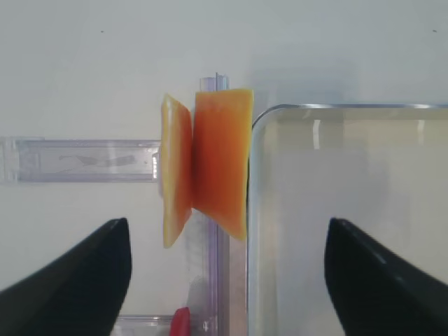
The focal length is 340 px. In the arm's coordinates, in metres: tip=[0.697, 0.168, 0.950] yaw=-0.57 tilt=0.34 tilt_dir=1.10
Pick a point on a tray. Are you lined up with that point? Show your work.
Tray: at (367, 164)
Where the gripper would land: (230, 193)
Error right in the picture ≈ 0.110 m
Error up in the picture ≈ 0.012 m
Picture right, in the arm's axes = (cos(yaw), sin(yaw)) = (cos(-0.57), sin(-0.57)) = (0.842, -0.540)
Picture up, in the arm's axes = (-sin(yaw), cos(yaw)) = (0.540, 0.842)
Move = error right × picture right + error up × picture up = 0.110 × (0.842, -0.540) + 0.012 × (0.540, 0.842) = (0.099, -0.049) m
New position = tip + move = (0.697, 0.168) + (0.099, -0.049) = (0.796, 0.119) m
Distance to move = √(0.099² + (-0.049)²) = 0.110 m
Lined up (within 0.02 m)? 0.110 ≥ 0.02, so no
